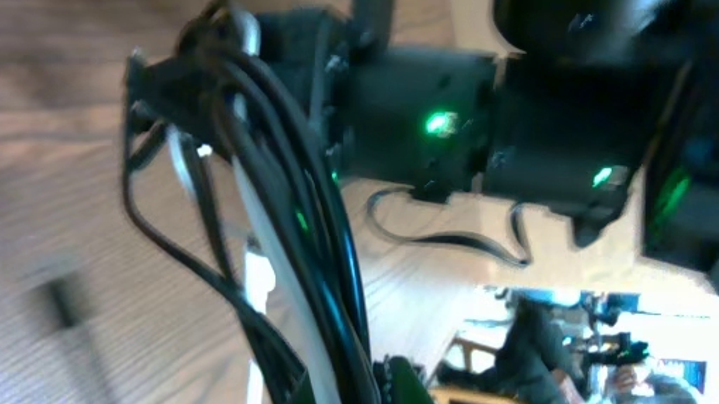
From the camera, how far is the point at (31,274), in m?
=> Somewhere near 0.246 meters.
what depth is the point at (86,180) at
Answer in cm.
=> Depth: 27.2 centimeters.
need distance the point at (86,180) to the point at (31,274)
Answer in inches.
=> Roughly 2.4 inches.
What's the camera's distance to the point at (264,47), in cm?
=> Somewhere near 16.6 centimeters.
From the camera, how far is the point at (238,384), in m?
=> 0.367 meters, roughly.
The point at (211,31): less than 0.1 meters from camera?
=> no
